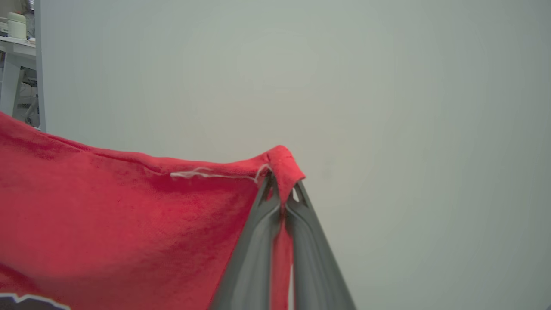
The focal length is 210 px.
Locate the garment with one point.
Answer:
(107,224)

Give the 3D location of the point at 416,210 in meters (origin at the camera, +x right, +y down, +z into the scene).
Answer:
(0.282, 0.110, 0.412)

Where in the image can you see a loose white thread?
(206,174)

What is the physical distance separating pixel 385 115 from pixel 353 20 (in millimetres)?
186

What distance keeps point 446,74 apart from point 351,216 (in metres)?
0.319

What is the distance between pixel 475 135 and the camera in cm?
36.4

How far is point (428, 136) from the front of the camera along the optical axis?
1.258ft

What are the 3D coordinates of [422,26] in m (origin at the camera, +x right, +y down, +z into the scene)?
(0.260, -0.226, 0.361)

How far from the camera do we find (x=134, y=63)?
20.07 inches

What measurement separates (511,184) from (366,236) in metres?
0.280

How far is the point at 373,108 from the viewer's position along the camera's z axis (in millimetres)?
399

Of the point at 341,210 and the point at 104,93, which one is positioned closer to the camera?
the point at 341,210

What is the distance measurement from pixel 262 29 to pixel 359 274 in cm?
57.6

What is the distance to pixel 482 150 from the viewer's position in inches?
14.50

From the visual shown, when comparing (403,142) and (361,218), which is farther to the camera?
(361,218)

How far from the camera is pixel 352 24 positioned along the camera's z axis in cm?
38.7

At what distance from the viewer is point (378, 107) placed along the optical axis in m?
0.396

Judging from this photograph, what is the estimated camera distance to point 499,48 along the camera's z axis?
34.9 centimetres
